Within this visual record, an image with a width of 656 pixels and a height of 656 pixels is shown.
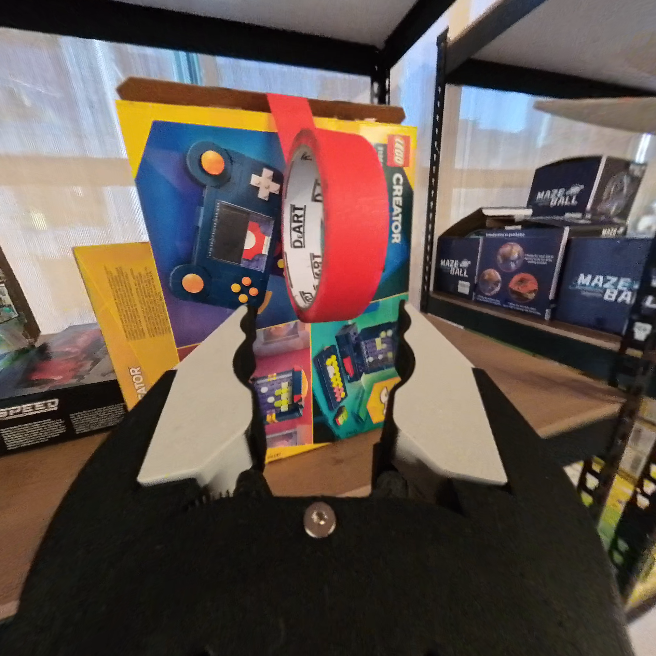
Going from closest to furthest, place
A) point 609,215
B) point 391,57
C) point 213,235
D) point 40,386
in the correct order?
1. point 213,235
2. point 40,386
3. point 391,57
4. point 609,215

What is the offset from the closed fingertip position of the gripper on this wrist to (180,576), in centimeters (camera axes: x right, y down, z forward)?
(-2.3, 5.4, -10.9)

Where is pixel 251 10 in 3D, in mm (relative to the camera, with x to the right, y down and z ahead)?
(-145, -604, 523)

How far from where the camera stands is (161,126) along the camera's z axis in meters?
0.153

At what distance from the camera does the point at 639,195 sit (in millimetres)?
1059

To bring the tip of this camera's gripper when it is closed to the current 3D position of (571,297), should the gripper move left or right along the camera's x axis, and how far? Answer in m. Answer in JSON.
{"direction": "right", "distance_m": 0.467}

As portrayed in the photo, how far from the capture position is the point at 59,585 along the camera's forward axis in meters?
0.046

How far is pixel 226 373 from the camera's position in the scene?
88mm

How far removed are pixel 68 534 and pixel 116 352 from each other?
0.791 ft

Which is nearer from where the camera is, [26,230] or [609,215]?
[26,230]

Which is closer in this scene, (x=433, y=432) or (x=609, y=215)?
(x=433, y=432)

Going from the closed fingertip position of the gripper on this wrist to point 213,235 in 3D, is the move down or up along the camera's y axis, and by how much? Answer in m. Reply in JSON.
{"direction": "up", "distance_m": 0.045}

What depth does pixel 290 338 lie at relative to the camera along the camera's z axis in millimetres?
213

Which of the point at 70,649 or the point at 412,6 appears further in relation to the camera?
the point at 412,6

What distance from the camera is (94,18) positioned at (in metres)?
0.493

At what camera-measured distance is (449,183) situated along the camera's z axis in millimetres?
809

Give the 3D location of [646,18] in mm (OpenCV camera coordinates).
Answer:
(666, -647, 575)

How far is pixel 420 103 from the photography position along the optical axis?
71.6 centimetres

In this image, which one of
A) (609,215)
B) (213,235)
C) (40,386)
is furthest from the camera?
(609,215)

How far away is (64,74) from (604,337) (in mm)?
1078

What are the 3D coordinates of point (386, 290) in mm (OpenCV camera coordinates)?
(50, -32, 234)

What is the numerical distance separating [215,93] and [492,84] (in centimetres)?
93.2

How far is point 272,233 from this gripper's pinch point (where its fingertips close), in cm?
7.1

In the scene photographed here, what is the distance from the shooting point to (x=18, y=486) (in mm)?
231

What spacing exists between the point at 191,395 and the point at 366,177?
0.328 ft

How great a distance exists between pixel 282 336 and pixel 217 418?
137mm

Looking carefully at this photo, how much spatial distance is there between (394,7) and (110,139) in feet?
2.027
